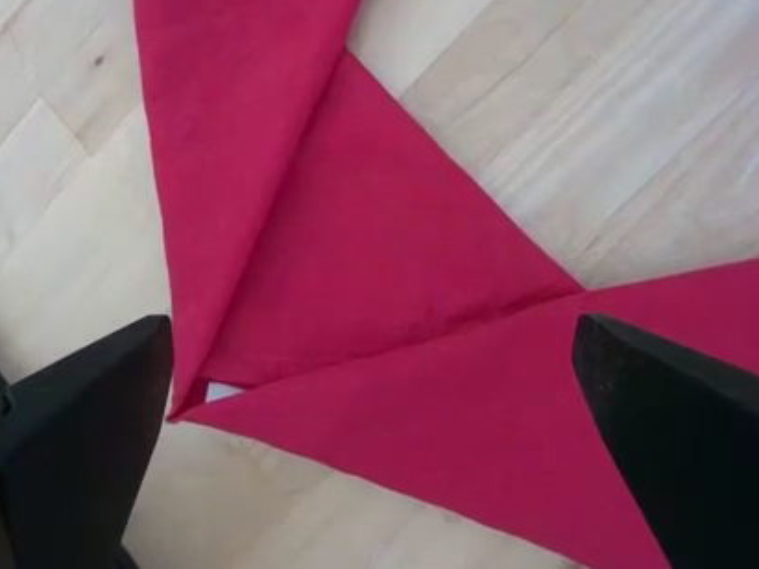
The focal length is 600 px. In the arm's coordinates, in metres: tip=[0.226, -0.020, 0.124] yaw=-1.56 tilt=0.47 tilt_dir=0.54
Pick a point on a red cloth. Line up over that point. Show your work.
Red cloth: at (375, 303)
Going straight down, the gripper lands at: (435, 306)
Offset right in the picture ~ -0.024 m
Offset up in the picture ~ 0.000 m
Picture right, in the arm's axes = (cos(yaw), sin(yaw)) = (cos(-1.56), sin(-1.56)) = (0.011, -1.000)
Picture up, in the arm's axes = (-sin(yaw), cos(yaw)) = (1.000, 0.011)
Move = offset right * picture right + offset up * picture up = -0.024 * (0.011, -1.000) + 0.000 * (1.000, 0.011) = (0.000, 0.024) m
Target = tip + move = (0.226, -0.020) + (0.000, 0.024) = (0.226, 0.004) m
Length of the move = sqrt(0.000**2 + 0.024**2) = 0.024 m
Lined up already (within 0.02 m)? 0.024 >= 0.02, so no
